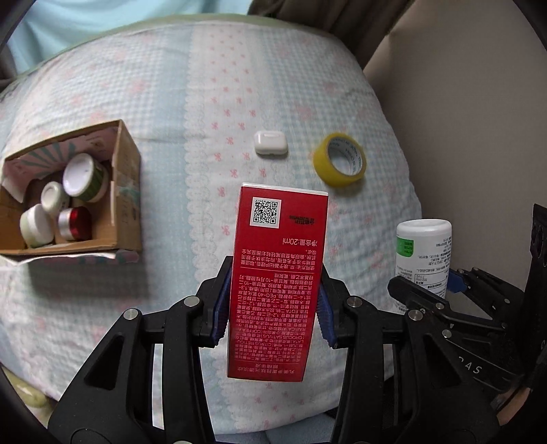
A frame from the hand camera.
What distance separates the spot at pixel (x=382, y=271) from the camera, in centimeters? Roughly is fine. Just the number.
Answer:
37
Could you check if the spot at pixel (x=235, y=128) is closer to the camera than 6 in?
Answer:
No
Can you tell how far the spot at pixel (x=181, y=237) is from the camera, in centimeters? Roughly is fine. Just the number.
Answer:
30
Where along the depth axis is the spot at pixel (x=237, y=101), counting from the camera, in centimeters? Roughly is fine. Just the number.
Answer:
37
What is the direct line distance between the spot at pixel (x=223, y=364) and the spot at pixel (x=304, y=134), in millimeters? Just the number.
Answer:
440
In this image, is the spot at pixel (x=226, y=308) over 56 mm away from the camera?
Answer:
Yes
